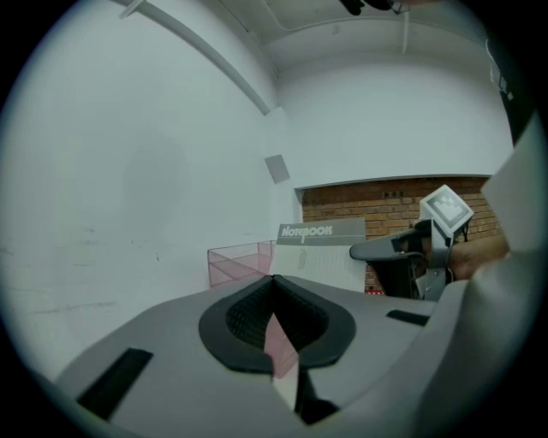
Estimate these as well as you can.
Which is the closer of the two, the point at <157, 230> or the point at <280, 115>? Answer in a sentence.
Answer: Comparing how far the point at <157, 230> and the point at <280, 115> are from the camera, the nearer is the point at <157, 230>.
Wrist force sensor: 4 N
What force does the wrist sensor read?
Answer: 4 N
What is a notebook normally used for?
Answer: Writing notes
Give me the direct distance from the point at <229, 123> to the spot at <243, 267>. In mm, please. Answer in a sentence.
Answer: The direct distance between the point at <229, 123> and the spot at <243, 267> works out to 750 mm.
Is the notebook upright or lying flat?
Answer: Upright
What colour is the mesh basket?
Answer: Pink
